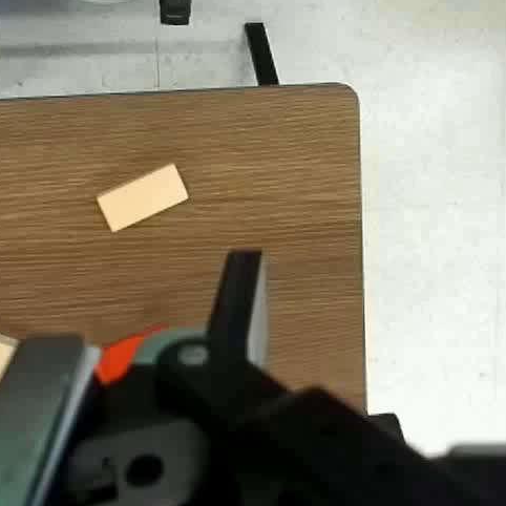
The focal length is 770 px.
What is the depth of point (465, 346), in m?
1.528
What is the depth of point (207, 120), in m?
0.572
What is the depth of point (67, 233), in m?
0.562
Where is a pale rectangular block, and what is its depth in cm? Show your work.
Location: (151, 194)
Edges: (104, 214), (182, 180)
Size in the image = sqrt((182 - 104)^2 + (214 - 180)^2) = 85 px
Real size: about 6.1 cm
Depth = focal length * real size / size in the image = 770 * 6.1 / 85 = 55.3 cm
